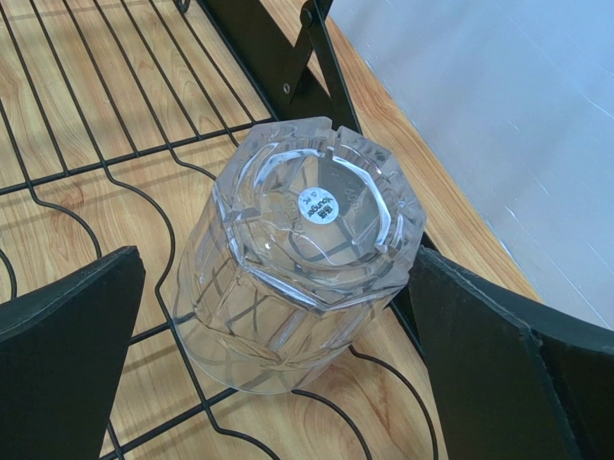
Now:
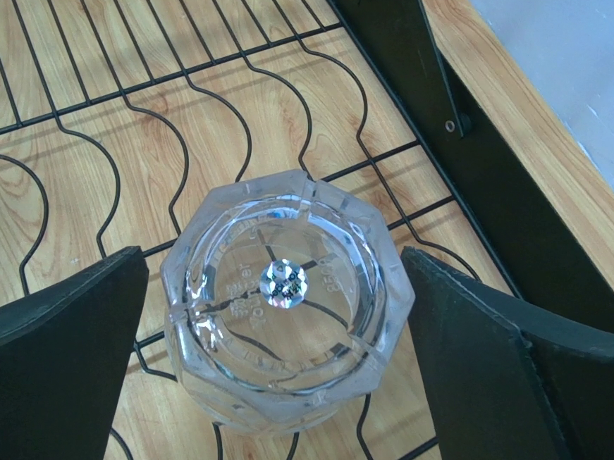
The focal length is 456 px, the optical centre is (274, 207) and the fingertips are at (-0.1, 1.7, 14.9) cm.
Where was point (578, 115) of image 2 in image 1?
[498, 215]
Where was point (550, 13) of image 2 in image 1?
[470, 120]
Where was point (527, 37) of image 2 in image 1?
[451, 141]
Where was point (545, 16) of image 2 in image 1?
[466, 122]
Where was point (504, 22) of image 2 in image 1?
[427, 123]
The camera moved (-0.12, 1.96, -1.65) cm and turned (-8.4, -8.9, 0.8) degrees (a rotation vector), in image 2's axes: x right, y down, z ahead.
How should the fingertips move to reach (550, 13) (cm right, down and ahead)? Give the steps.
In image 1: (470, 120)
Lens distortion: small, but the point shifts too little to triangulate reliably
Depth by eye ≈ 27.4 cm
Right of the camera ≈ 16.8 cm
Down from the camera ≈ -11.8 cm
Offset = (right, down, depth) - fingertips = (16.8, -11.8, 27.4) - (-0.1, 1.7, 14.9) = (16.9, -13.5, 12.5) cm
Between the fingers? no
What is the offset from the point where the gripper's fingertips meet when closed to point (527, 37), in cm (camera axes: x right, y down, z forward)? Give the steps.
In image 1: (451, 141)
Lens distortion: small, but the point shifts too little to triangulate reliably
Depth by eye ≈ 29.5 cm
Right of the camera ≈ 16.5 cm
Down from the camera ≈ -11.1 cm
Offset = (right, down, depth) - fingertips = (16.5, -11.1, 29.5) - (-0.1, 1.7, 14.9) = (16.6, -12.8, 14.6) cm
Between the fingers? no
